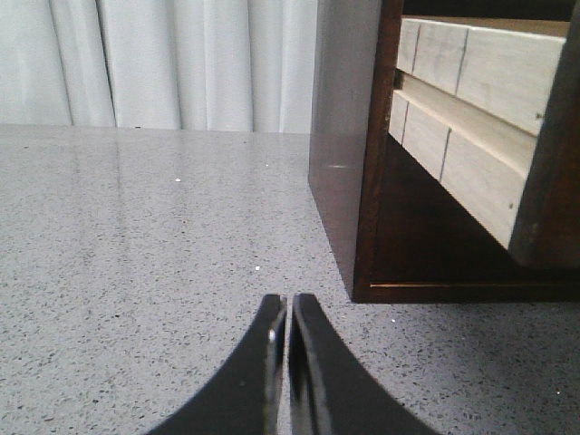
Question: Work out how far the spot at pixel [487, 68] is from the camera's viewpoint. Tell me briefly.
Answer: Around 15.1 centimeters.

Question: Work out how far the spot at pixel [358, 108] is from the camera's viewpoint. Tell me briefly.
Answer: Around 27.6 centimeters.

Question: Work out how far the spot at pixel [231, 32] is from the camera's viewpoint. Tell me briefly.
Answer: Around 67.5 centimeters.

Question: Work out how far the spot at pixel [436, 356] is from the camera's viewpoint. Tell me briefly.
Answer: Around 25.2 centimeters.

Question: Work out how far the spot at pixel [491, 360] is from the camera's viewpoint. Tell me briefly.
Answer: Around 25.1 centimeters.

